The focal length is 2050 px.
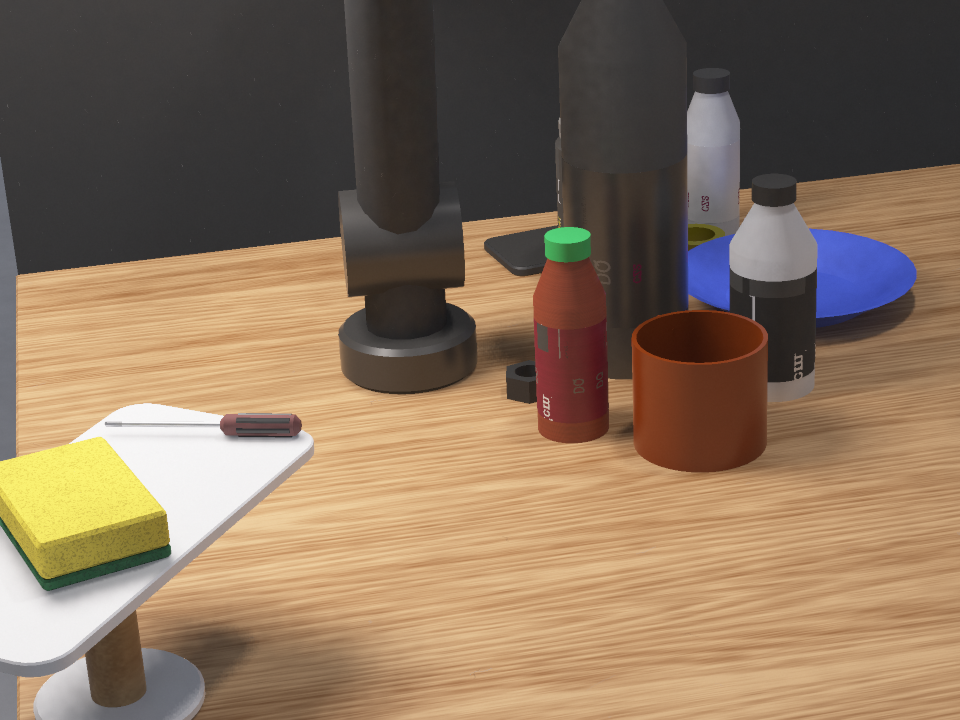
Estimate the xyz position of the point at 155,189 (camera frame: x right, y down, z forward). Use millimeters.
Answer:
(-309, -162, 1950)

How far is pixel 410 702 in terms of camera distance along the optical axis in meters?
1.10

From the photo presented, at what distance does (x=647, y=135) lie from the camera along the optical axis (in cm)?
138.5

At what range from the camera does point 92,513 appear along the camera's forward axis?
3.322ft

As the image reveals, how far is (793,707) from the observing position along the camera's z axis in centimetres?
107.7

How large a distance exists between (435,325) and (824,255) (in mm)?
351

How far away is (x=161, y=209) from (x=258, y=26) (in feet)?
0.66

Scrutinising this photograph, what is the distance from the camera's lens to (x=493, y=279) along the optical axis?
1.64 m

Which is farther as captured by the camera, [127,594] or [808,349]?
[808,349]

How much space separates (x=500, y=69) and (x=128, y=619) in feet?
3.31

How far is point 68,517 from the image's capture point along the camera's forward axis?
1010mm

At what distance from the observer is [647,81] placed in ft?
4.50

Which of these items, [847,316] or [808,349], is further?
[847,316]

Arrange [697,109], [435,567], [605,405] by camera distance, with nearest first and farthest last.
[435,567] → [605,405] → [697,109]

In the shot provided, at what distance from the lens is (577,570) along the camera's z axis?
1.22m

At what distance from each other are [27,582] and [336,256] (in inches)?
28.92

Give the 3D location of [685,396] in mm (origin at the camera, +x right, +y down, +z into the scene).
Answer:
(131, 23, 1303)

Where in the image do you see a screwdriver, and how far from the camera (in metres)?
(234,424), 1.135 metres
